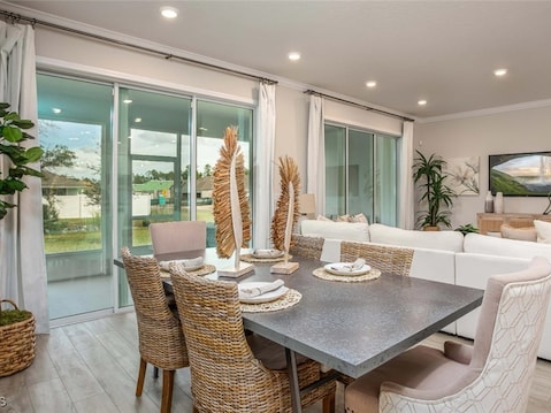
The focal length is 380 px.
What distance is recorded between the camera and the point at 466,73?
453 cm

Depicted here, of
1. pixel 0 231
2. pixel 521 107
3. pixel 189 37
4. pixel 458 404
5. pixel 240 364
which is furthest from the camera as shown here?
pixel 521 107

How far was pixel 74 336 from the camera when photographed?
3.34 m

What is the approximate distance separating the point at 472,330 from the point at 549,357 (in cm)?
54

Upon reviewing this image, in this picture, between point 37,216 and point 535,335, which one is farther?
point 37,216

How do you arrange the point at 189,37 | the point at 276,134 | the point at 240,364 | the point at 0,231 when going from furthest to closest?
the point at 276,134 → the point at 189,37 → the point at 0,231 → the point at 240,364

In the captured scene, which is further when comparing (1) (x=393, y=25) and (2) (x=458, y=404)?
(1) (x=393, y=25)

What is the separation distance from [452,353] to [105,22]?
12.3 feet

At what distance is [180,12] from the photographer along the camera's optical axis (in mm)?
3252

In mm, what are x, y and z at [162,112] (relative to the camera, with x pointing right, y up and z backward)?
(-1205, 1021, -4205)

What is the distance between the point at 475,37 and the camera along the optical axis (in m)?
3.48

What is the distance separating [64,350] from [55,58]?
8.06ft

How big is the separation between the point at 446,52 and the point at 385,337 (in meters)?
3.73

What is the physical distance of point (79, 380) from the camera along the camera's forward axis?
2.56 metres

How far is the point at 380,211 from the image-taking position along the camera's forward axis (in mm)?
6869

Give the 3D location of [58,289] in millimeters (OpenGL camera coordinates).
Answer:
(-2014, -773, -3714)

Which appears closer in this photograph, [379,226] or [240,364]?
[240,364]

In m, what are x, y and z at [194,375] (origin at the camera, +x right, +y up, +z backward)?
(-0.32, -0.68, -1.55)

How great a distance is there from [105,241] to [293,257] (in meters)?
2.21

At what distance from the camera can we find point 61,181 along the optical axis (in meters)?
3.66

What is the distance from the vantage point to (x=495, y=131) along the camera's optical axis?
6.42 m

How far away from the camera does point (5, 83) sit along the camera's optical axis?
10.4ft

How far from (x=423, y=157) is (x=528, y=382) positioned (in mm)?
6688
